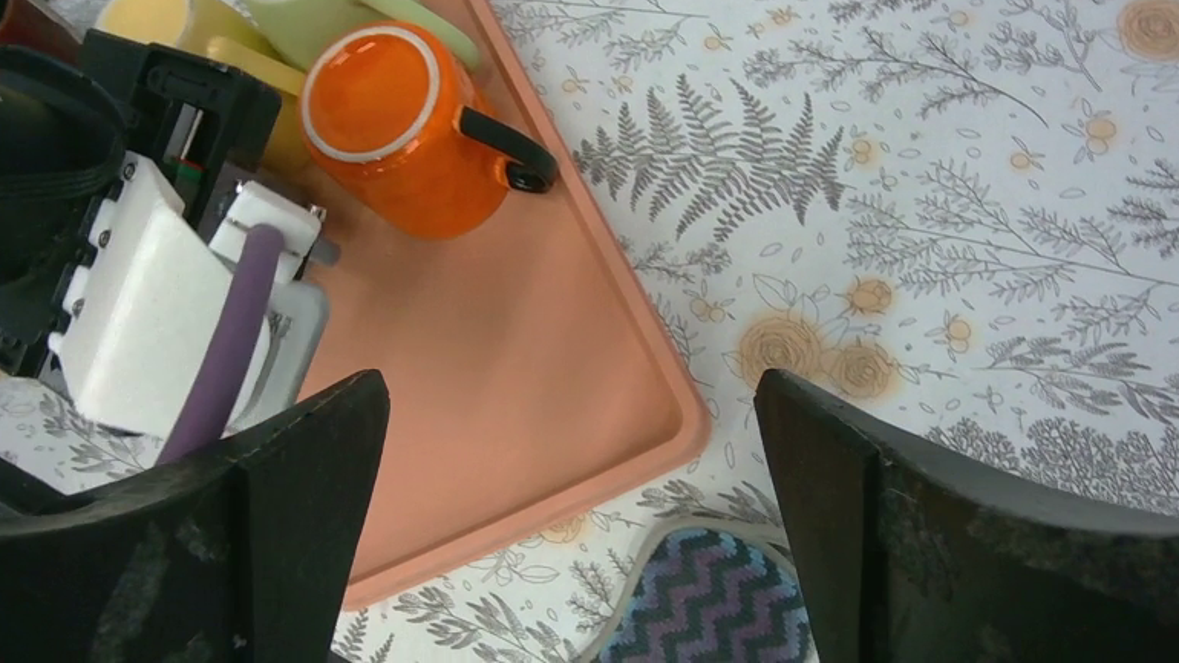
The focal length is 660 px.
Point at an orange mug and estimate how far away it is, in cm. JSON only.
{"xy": [408, 141], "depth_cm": 29.5}
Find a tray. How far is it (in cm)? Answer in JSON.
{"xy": [502, 322], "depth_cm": 36.2}
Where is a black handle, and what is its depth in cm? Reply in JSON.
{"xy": [533, 169], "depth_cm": 32.8}
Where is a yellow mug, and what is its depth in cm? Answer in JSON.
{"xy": [169, 13], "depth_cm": 31.6}
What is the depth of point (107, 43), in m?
0.228
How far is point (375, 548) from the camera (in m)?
0.345
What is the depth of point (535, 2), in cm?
42.2
